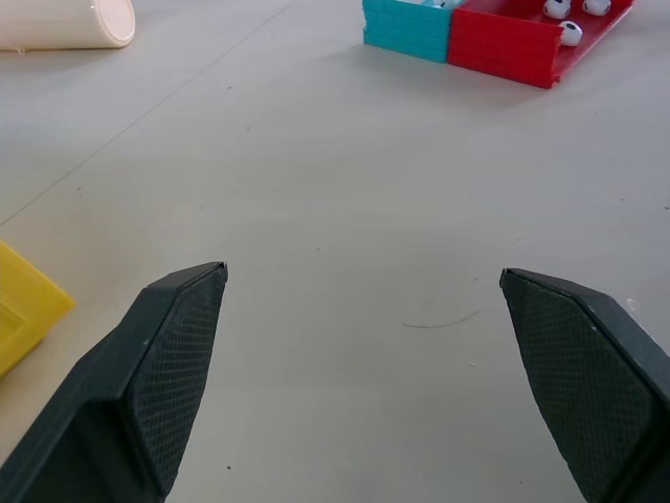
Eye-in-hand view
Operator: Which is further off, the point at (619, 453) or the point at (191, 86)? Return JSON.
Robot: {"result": "point at (191, 86)"}
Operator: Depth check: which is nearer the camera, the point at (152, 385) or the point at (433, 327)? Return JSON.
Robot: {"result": "point at (152, 385)"}
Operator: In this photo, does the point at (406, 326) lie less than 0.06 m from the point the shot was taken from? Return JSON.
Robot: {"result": false}
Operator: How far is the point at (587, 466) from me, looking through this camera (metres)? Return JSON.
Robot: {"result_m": 0.067}
